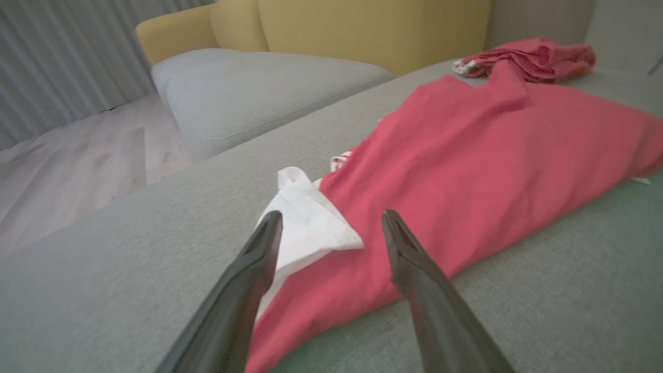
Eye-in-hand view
how far is it point column 588, row 128 to the garment seen at column 465, row 155
(Unit: centimetres) Reply in plain English.
Answer: Estimated: 11.4cm.
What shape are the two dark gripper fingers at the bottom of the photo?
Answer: Long and narrow
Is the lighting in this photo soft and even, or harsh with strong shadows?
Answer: Soft and even
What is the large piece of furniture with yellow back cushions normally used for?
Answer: It is normally used for sitting or lounging on.
How far is point column 167, row 170 from where the picture was taken in centimetres? Reply in plain English.
Answer: The camera is 119.7cm from point column 167, row 170.
Point column 163, row 25 is less than 460cm from camera, true? Return a boolean.
Answer: true
please estimate depth for the garment seen at column 465, row 155
(Unit: centimetres) Reply in plain English.
Answer: Somewhere near 21.2cm.
